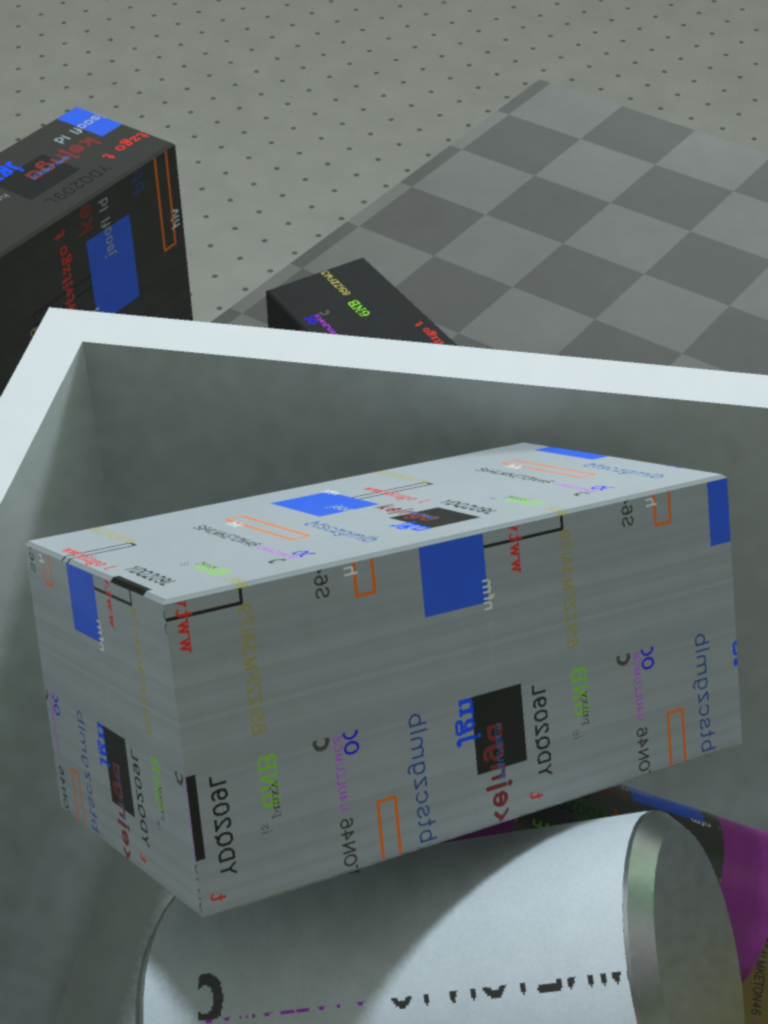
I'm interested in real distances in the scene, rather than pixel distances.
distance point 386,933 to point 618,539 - 95 mm
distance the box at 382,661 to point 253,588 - 32 mm
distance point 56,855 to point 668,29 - 2171 mm
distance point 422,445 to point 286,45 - 2071 mm
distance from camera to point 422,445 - 453 mm
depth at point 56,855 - 475 mm
